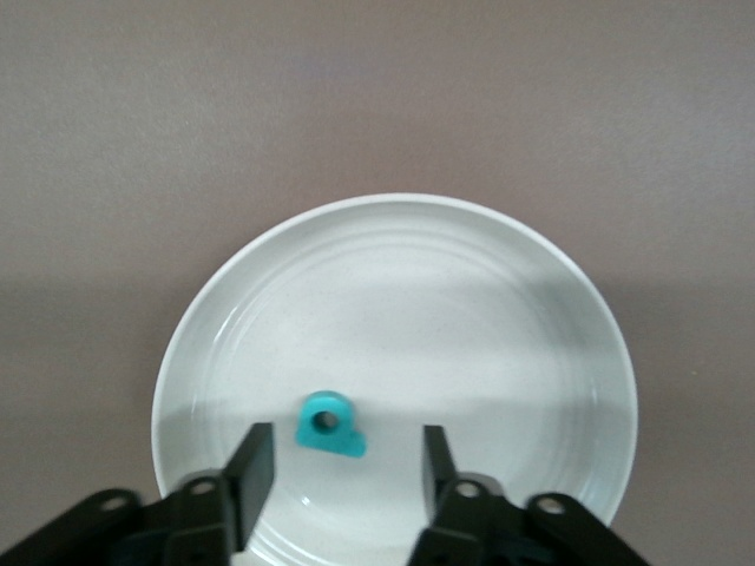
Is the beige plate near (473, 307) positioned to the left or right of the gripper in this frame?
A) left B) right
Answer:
B)
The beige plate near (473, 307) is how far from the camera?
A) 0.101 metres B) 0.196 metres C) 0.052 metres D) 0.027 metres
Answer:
B)
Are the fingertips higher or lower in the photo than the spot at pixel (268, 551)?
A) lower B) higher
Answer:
B)
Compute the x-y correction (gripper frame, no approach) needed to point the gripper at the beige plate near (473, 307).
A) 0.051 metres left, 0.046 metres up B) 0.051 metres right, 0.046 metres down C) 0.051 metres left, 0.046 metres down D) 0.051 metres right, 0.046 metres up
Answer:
D)
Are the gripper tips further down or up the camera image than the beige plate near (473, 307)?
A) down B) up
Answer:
A)
